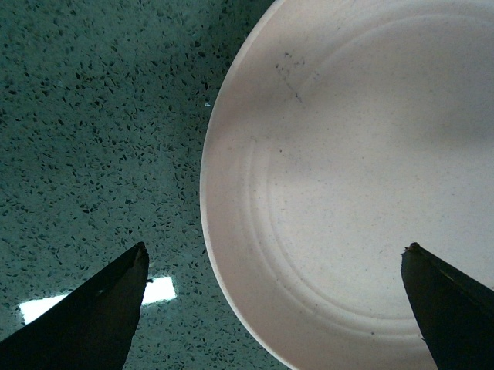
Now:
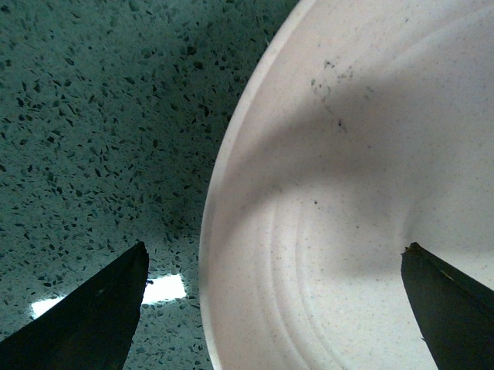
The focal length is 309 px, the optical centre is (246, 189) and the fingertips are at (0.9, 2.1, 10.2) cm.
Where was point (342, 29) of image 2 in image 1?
[295, 32]
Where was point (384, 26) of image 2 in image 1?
[324, 31]
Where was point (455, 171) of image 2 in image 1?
[376, 131]
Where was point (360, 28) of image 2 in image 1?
[308, 32]
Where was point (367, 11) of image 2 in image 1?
[311, 21]
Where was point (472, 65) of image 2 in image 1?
[383, 59]
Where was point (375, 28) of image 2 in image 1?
[318, 32]
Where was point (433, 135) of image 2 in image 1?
[360, 105]
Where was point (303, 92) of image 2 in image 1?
[271, 72]
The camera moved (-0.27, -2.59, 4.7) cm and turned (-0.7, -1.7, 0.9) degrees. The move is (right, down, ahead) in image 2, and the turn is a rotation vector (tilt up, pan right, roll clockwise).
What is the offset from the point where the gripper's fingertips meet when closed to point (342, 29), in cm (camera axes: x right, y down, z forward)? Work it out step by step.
Same point in image 1: (295, 32)
Lens distortion: small
Corrected for the turn = (295, 32) rotated by (0.7, 1.7, -0.9) degrees = (302, 26)
Shift in x = 302 - 342 = -40 px
Pixels from centre = 302 - 246 = 56 px
Depth = (focal length * move right - pixels from centre * move ahead) / shift = (309 * (-0.27) - 56 * 4.7) / (-40) = (-83.43 - 263.2) / (-40) = -346.63 / (-40) = 8.7 cm
Right of the camera = (x - centre x) * depth / focal length = (342 - 246) * 8.7 / 309 = 2.7 cm
Down from the camera = (y - centre y) * depth / focal length = (29 - 189) * 8.7 / 309 = -4.5 cm
Offset = (right, down, depth) - fingertips = (2.7, -4.5, 8.7) - (0.9, 2.1, 10.2) = (1.8, -6.6, -1.5) cm
If I closed now, would that point be between the fingertips? no
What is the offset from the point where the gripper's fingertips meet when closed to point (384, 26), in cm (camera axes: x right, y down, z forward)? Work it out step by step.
Same point in image 1: (324, 31)
Lens distortion: small
Corrected for the turn = (324, 31) rotated by (0.7, 1.7, -0.9) degrees = (332, 24)
Shift in x = 332 - 384 = -52 px
Pixels from centre = 332 - 246 = 86 px
Depth = (focal length * move right - pixels from centre * move ahead) / shift = (309 * (-0.27) - 86 * 4.7) / (-52) = (-83.43 - 404.2) / (-52) = -487.63 / (-52) = 9.4 cm
Right of the camera = (x - centre x) * depth / focal length = (384 - 246) * 9.4 / 309 = 4.2 cm
Down from the camera = (y - centre y) * depth / focal length = (26 - 189) * 9.4 / 309 = -5.0 cm
Offset = (right, down, depth) - fingertips = (4.2, -5.0, 9.4) - (0.9, 2.1, 10.2) = (3.3, -7.1, -0.8) cm
If I closed now, would that point be between the fingertips? no
